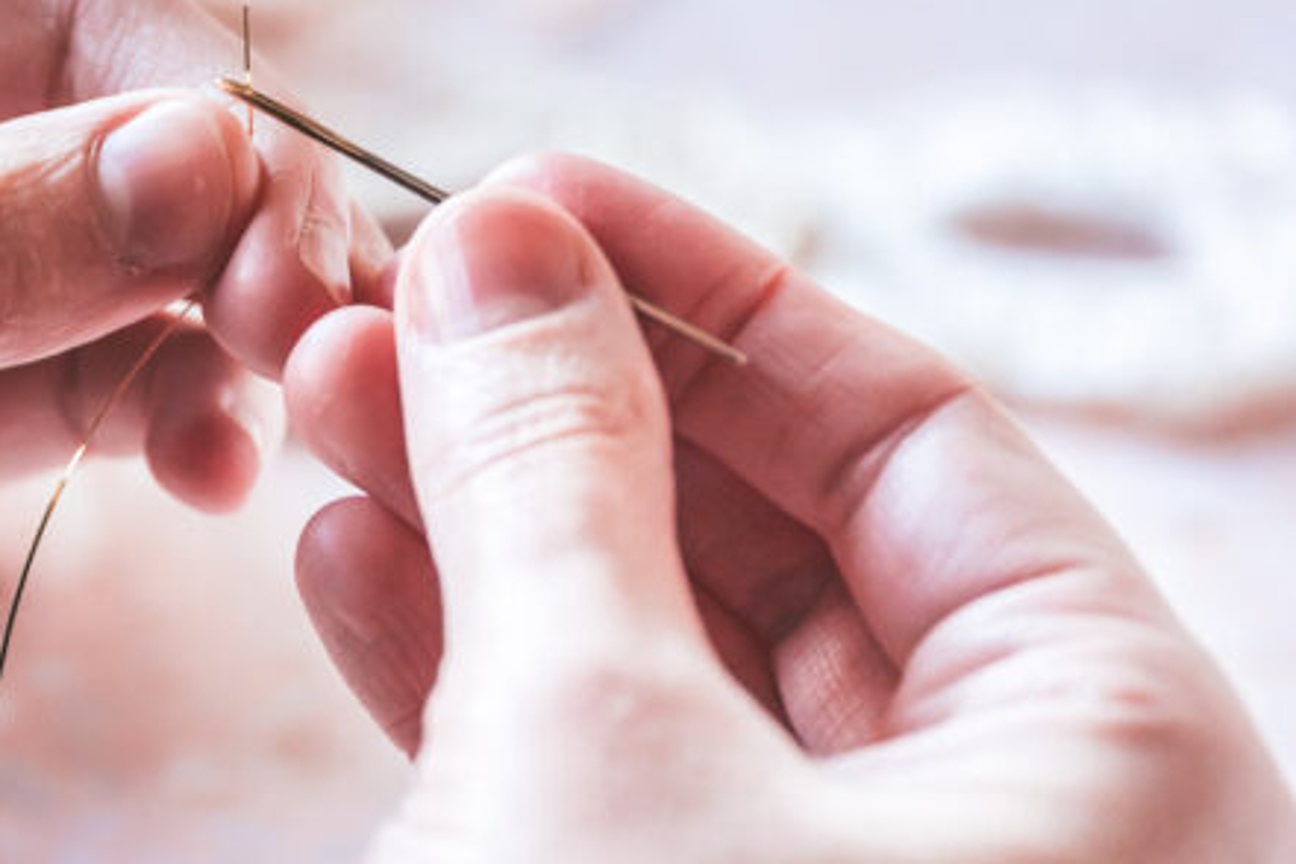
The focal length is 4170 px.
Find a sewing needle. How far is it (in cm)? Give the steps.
Position in the image: (436, 195)
Endpoints: (224, 80), (744, 357)
Size in the image = √((744 - 224)² + (357 - 80)²) = 589 px
True size ≈ 5.0 cm
Depth = focal length · true size / size in the image = 4170 · 5.0 / 589 = 35.4 cm
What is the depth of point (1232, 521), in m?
0.457
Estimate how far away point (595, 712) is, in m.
0.281
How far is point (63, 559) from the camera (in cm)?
43.9
